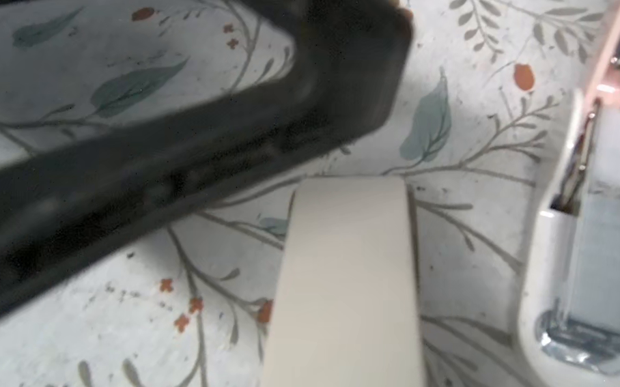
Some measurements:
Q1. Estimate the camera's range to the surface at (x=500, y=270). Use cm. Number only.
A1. 11.0

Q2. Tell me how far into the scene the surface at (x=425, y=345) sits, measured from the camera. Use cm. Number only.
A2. 10.6

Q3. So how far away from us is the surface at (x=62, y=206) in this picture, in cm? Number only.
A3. 4.5

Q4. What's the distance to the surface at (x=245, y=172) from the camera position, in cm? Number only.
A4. 5.5

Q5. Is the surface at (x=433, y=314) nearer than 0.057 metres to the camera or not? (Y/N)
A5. N

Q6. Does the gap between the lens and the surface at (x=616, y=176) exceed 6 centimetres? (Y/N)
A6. Y

